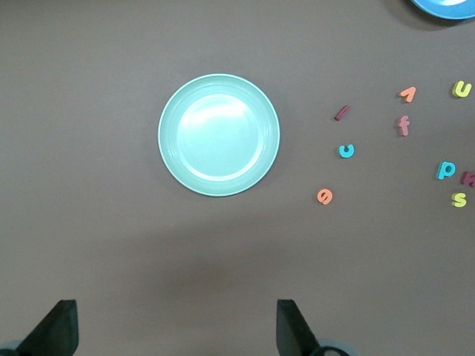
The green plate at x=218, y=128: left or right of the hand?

Right, judging by the image.

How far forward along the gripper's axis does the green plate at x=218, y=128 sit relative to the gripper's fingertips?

Approx. 16.2 inches.

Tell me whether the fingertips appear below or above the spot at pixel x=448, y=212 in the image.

The fingertips appear below the spot at pixel x=448, y=212 in the image.

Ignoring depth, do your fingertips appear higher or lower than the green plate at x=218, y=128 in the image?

The fingertips are lower in the image.

